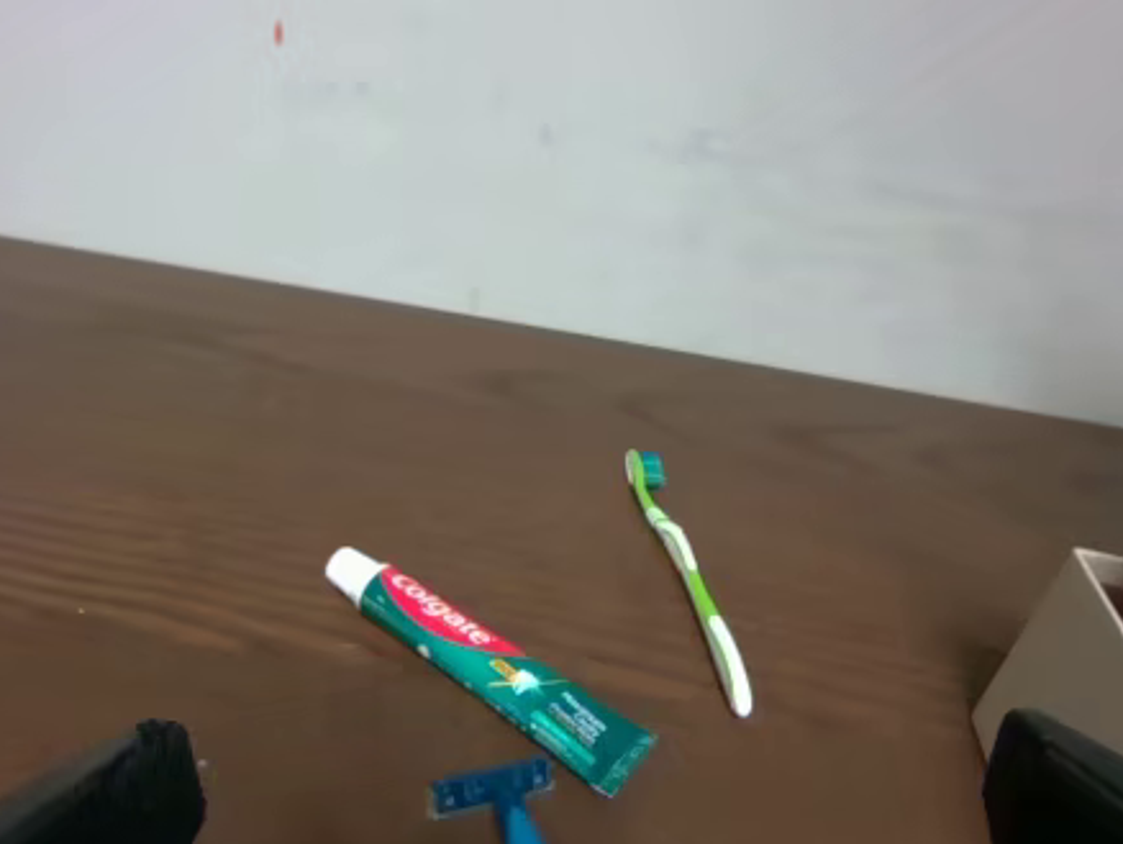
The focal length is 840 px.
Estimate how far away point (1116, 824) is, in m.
0.073
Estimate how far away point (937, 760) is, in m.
0.327
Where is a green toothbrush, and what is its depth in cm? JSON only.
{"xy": [644, 465], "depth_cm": 45.3}
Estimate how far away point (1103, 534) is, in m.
0.499
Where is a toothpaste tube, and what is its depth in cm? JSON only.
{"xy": [598, 742], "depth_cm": 29.2}
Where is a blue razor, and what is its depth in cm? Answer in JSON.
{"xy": [496, 786], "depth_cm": 28.1}
